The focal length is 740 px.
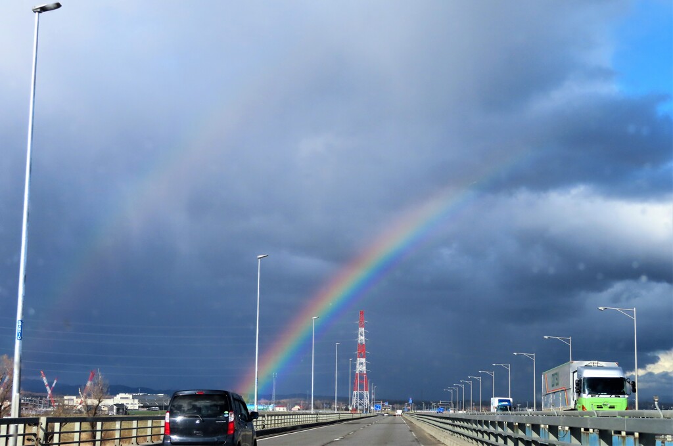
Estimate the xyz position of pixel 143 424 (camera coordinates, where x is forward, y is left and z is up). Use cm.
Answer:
(2950, 765, -801)

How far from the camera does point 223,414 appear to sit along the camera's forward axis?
782 inches

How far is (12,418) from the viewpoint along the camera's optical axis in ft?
58.3

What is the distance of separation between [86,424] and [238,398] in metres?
14.1

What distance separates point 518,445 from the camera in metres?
16.8

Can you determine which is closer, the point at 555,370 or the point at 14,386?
the point at 14,386

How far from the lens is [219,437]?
19703 mm

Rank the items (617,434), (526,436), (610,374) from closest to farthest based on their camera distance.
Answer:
1. (617,434)
2. (526,436)
3. (610,374)

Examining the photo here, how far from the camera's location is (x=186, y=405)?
20.0 metres

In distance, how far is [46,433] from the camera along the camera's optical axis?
19.6m

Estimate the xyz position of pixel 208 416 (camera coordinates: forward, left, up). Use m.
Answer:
(19.75, 3.40, -5.15)

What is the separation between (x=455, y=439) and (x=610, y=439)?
23.7 meters

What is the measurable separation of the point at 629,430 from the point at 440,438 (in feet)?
118

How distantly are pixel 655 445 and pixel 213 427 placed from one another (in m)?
13.8

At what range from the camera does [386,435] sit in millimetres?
49469

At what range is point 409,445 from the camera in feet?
117

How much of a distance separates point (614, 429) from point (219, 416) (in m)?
13.0

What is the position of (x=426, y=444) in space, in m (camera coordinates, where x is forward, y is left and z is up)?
(36.56, -4.44, -10.89)

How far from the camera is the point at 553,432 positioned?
13.2 m

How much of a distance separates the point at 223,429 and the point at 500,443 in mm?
7295

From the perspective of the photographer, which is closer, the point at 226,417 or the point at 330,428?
the point at 226,417

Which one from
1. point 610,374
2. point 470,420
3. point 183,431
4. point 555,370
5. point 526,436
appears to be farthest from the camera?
point 555,370

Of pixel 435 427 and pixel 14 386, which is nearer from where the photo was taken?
pixel 14 386
